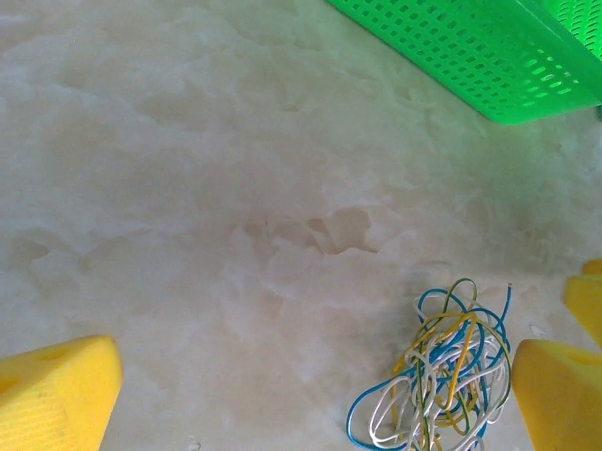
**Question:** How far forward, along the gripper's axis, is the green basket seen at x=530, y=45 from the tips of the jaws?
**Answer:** 16.0 cm

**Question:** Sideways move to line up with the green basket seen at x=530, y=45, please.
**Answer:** Right: 11.5 cm

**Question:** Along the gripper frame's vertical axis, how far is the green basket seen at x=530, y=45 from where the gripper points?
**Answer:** Up: 6.2 cm

